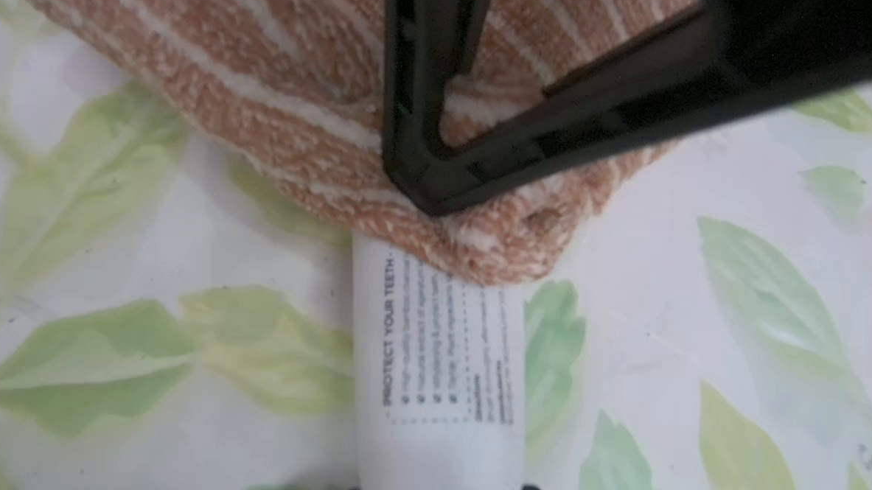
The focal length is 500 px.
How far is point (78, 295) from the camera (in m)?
0.101
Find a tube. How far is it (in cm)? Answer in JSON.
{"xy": [439, 332], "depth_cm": 9.7}
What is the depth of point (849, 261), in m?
0.143
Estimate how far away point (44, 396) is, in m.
0.094
